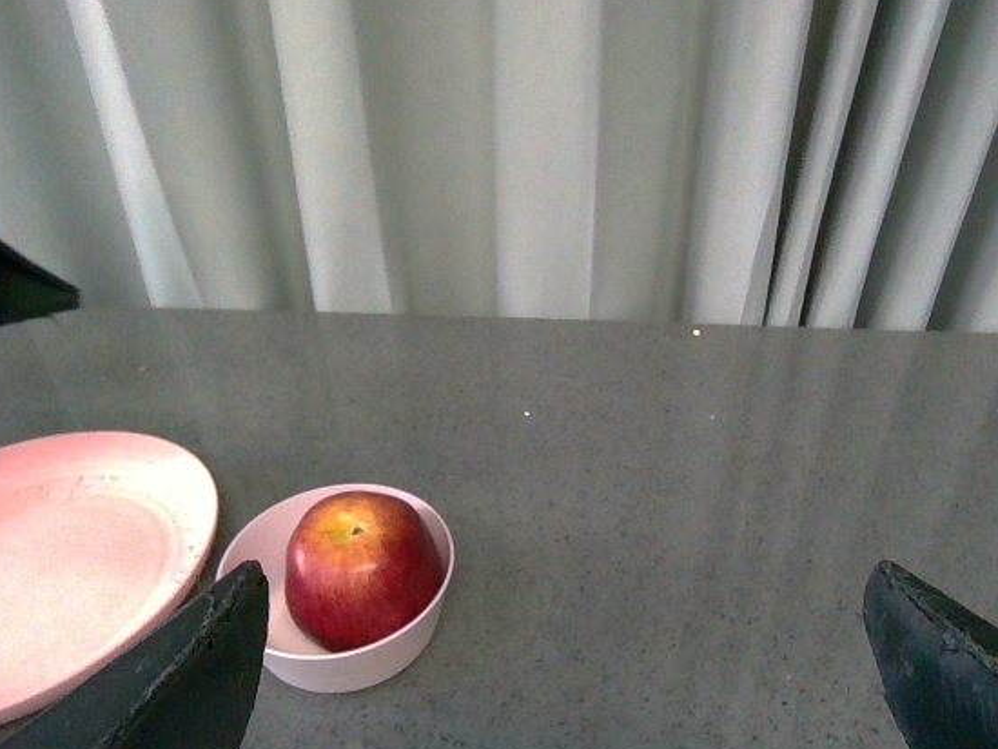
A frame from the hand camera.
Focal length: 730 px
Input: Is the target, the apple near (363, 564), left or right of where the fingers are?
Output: left
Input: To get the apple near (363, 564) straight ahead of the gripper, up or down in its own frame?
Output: down
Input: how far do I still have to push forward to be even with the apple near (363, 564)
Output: 7.3 in
